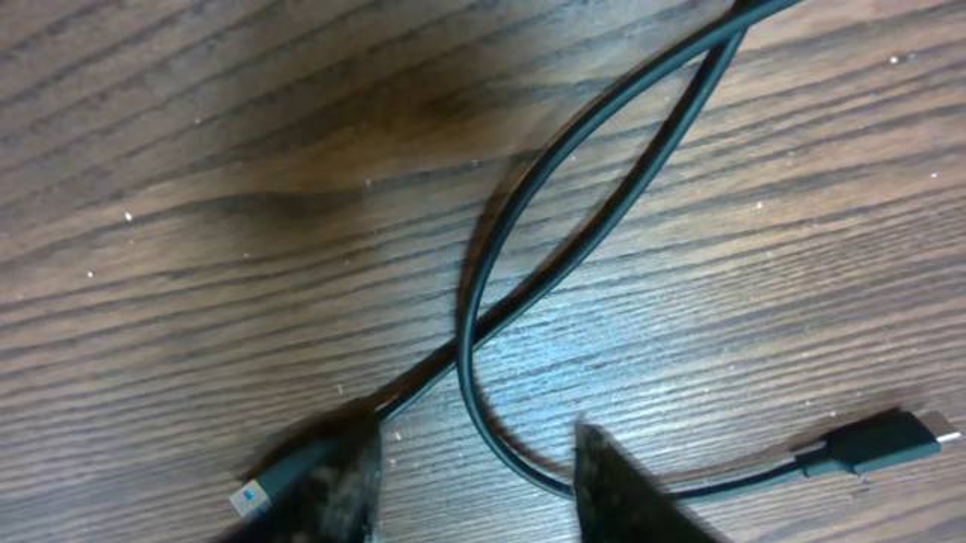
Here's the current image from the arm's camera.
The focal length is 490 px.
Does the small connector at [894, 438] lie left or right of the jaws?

Right

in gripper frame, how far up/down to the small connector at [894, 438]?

Down: 3.7 cm

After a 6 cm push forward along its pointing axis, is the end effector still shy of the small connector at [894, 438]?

No

